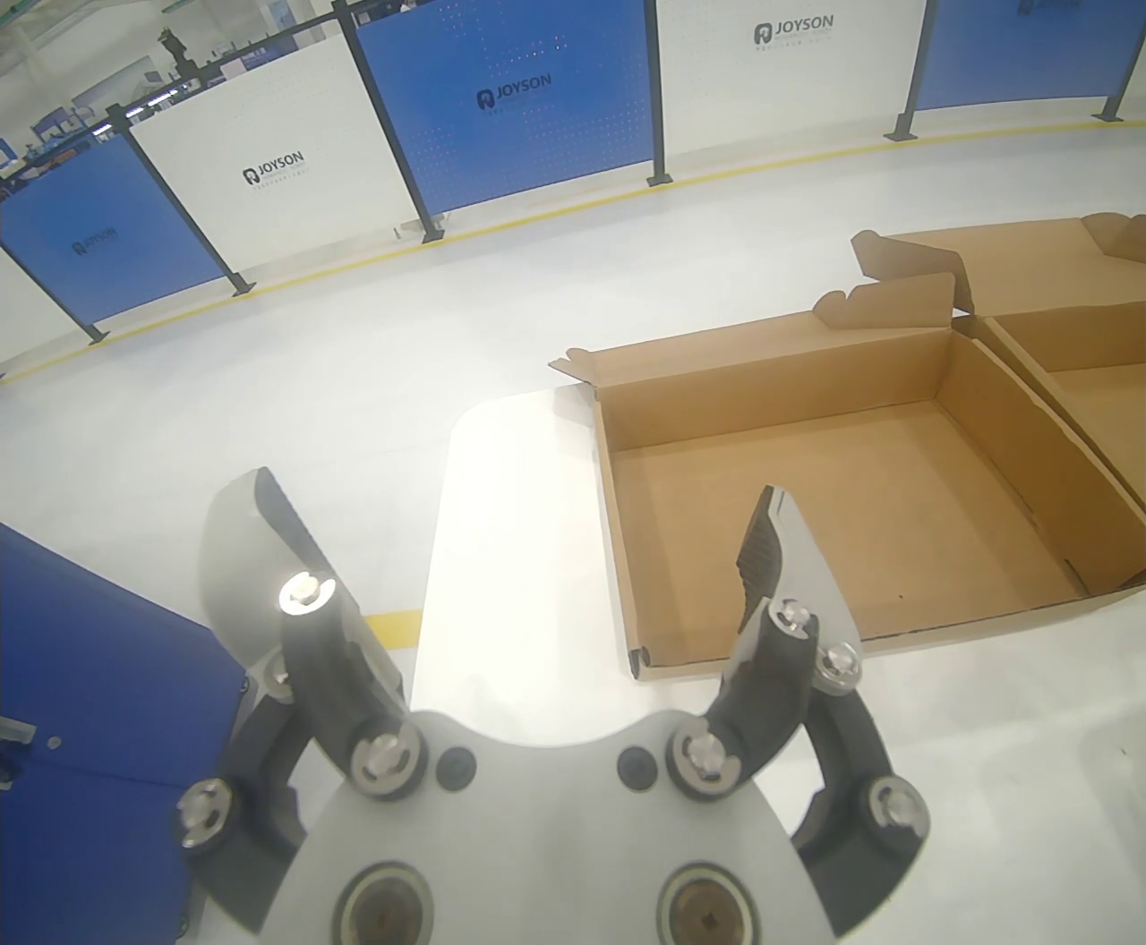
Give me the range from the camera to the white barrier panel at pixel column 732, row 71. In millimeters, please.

2267 mm.

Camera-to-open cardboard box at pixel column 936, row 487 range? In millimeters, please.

326 mm.

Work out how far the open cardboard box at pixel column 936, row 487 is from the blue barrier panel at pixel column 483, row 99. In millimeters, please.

3099 mm.

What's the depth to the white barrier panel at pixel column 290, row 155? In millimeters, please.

2597 mm.

